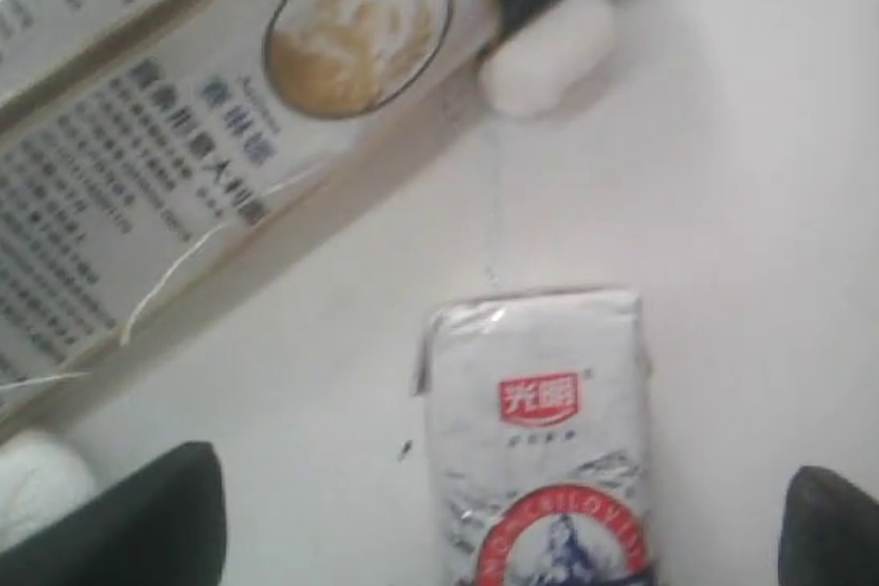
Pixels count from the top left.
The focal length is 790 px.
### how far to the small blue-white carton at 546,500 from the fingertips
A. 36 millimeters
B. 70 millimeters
A. 36 millimeters

